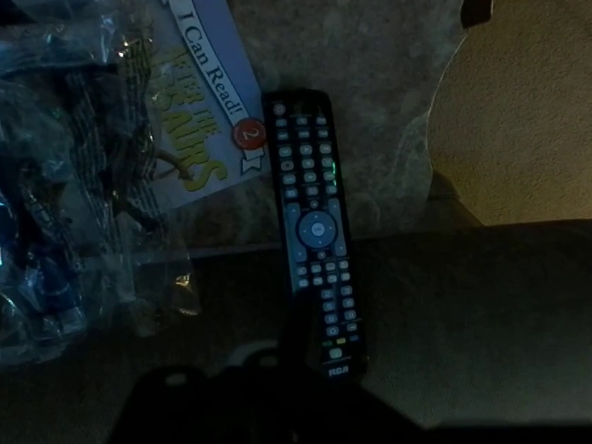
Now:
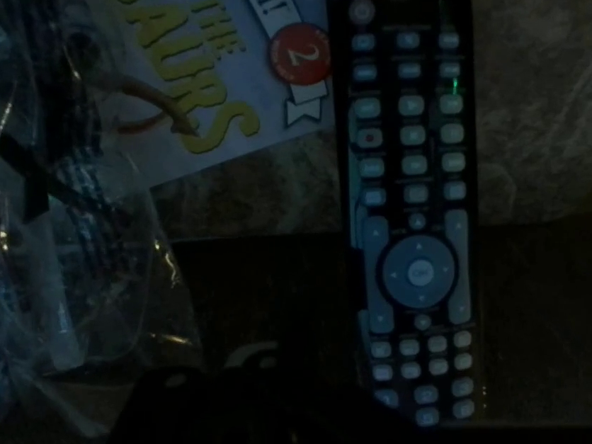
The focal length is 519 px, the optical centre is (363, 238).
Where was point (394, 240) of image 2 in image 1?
[303, 214]
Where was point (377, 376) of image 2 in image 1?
[300, 284]
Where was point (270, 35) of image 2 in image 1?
[233, 124]
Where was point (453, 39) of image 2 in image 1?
[323, 119]
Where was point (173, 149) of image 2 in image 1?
[178, 189]
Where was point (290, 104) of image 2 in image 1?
[244, 160]
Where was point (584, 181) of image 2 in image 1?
[418, 202]
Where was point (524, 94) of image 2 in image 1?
[371, 151]
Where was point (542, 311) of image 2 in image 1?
[399, 274]
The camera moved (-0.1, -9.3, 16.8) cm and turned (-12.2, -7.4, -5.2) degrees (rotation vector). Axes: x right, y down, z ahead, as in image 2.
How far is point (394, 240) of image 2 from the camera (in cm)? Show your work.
Same point in image 1: (303, 214)
Lens distortion: small
Without the rotation = (303, 214) rotated by (12.2, 7.4, 5.2) degrees = (377, 98)
Parallax in y = 98 - 240 = -142 px
Pixels from centre = 98 - 238 = -140 px
Depth = (focal length * move down - pixels from centre * move ahead) / parallax = (519 * (-9.3) - (-140) * 16.8) / (-142) = (-4826.7 - (-2352)) / (-142) = -2474.7 / (-142) = 17.4 cm
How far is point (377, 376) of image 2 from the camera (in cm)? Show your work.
Same point in image 1: (300, 284)
Lens distortion: small
Without the rotation = (300, 284) rotated by (12.2, 7.4, 5.2) degrees = (369, 170)
Parallax in y = 170 - 376 = -206 px
Pixels from centre = 170 - 238 = -68 px
Depth = (focal length * move down - pixels from centre * move ahead) / parallax = (519 * (-9.3) - (-68) * 16.8) / (-206) = (-4826.7 - (-1142.4)) / (-206) = -3684.3 / (-206) = 17.9 cm
